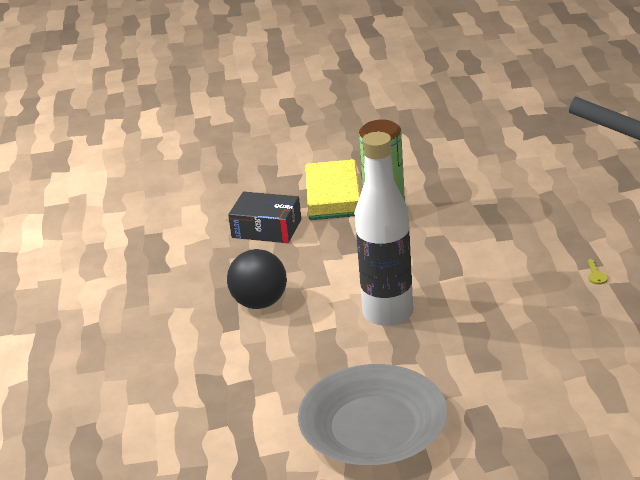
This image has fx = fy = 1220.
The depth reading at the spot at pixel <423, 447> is 4.0 feet.
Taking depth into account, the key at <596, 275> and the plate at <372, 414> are 1.2 feet apart.
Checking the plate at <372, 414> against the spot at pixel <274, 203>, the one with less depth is the plate at <372, 414>.
